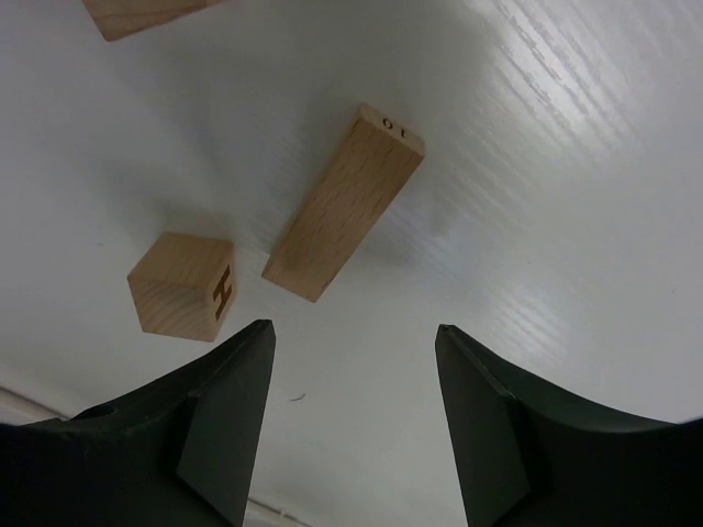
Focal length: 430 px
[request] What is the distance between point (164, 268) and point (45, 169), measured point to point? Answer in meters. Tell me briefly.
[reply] Straight line: 0.060 m.
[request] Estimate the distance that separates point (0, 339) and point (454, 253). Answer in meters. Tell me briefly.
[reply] About 0.241 m apart.
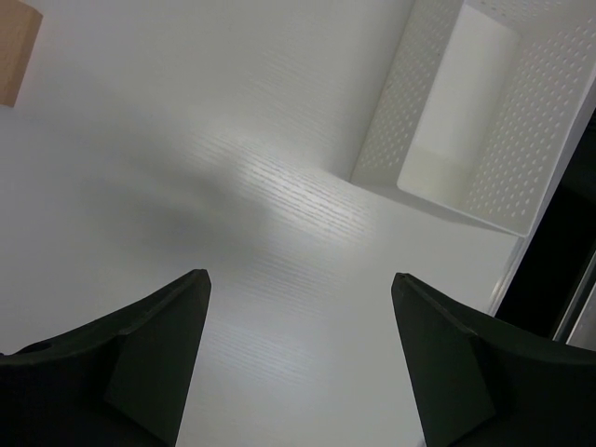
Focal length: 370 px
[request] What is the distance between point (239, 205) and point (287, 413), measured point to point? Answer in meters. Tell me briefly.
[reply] Straight line: 0.216 m.
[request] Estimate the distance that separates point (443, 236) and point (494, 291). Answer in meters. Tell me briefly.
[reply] About 0.092 m apart.
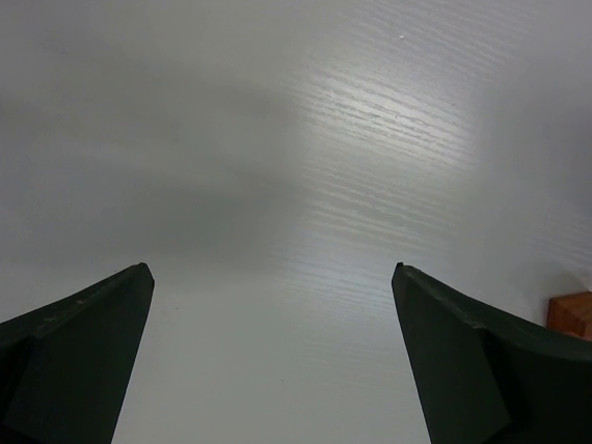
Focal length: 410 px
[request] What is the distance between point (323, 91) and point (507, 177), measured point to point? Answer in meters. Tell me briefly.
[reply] Straight line: 0.117 m.
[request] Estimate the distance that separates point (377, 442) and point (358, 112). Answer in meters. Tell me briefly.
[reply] About 0.231 m apart.
